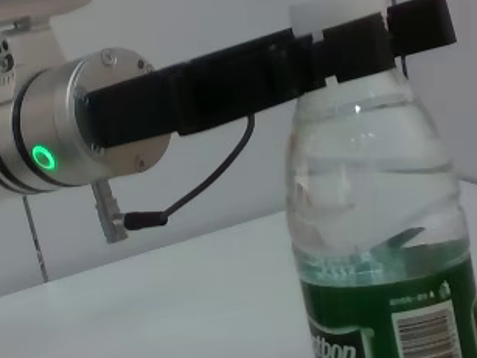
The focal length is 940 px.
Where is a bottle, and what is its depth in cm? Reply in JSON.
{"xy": [376, 218], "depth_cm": 33.7}
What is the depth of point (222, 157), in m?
0.923
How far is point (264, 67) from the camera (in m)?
0.337
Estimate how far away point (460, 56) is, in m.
0.862
